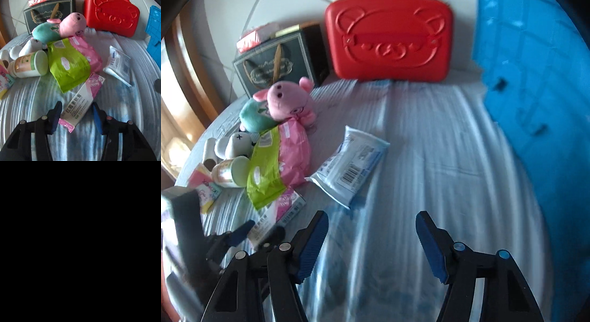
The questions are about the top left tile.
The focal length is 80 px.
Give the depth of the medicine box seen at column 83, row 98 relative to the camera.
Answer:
0.112 m
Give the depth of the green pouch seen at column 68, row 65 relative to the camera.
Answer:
0.127 m
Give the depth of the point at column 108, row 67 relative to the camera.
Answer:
0.154 m
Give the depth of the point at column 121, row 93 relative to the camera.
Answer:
0.138 m
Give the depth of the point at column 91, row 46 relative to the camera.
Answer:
0.163 m
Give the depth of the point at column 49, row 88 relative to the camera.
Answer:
0.138 m
